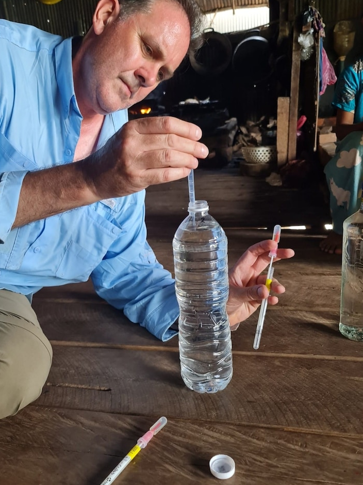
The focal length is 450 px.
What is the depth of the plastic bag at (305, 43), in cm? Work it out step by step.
Edge pixels: (311, 28), (303, 61)
True size ~ 29.3 cm
Apparent size = sqrt((311 - 303)**2 + (61 - 28)**2) = 34 px
Depth = focal length * true size / apparent size = 450 * 29.3 / 34 = 387.8 cm
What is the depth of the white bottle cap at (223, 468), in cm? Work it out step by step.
Edge pixels: (209, 467), (235, 467)
True size ~ 5.3 cm
Apparent size = 235 - 209 = 26 px
Depth = focal length * true size / apparent size = 450 * 5.3 / 26 = 91.7 cm
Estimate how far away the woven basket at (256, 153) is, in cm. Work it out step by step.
Edge pixels: (241, 153), (275, 152)
True size ~ 30.9 cm
Apparent size = sqrt((275 - 241)**2 + (153 - 152)**2) = 34 px
Depth = focal length * true size / apparent size = 450 * 30.9 / 34 = 409.0 cm
